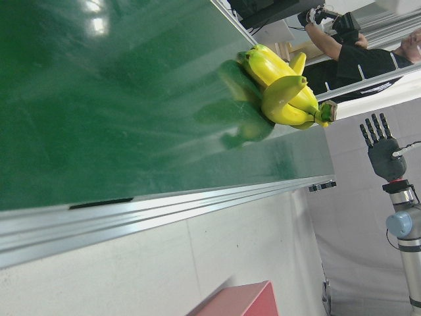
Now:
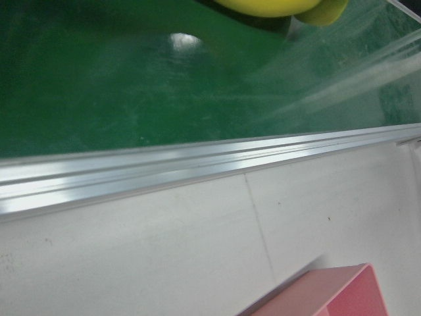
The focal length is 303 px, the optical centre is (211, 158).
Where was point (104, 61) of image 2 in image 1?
[178, 134]
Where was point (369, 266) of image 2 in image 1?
[269, 283]
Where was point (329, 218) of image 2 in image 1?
[237, 245]
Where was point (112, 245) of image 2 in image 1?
[88, 263]
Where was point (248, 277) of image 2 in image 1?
[183, 293]
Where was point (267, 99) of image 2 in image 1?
[240, 159]
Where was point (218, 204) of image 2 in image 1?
[164, 230]
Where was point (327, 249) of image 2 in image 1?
[235, 270]
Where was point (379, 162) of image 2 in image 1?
[270, 202]
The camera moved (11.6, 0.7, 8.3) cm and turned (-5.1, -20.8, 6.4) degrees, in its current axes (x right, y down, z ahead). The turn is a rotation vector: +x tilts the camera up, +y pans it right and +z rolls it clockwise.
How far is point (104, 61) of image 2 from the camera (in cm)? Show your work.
In image 1: (178, 134)
Lens distortion: small
Corrected for the turn = (178, 134) rotated by (5.1, 20.8, -6.4) degrees = (286, 103)
Parallax in x = 286 − 104 = 182 px
Pixels from centre = 286 − 211 = 75 px
Depth = (focal length × move right − pixels from centre × move ahead) / parallax = (303 × 11.6 − 75 × 8.3) / 182 = (3514.8 − 622.5) / 182 = 2892.3 / 182 = 15.9 cm
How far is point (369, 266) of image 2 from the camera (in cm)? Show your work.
In image 1: (269, 283)
Lens distortion: small
Corrected for the turn = (269, 283) rotated by (5.1, 20.8, -6.4) degrees = (408, 255)
Parallax in x = 408 − 369 = 39 px
Pixels from centre = 408 − 211 = 197 px
Depth = (focal length × move right − pixels from centre × move ahead) / parallax = (303 × 11.6 − 197 × 8.3) / 39 = (3514.8 − 1635.1) / 39 = 1879.7 / 39 = 48.2 cm
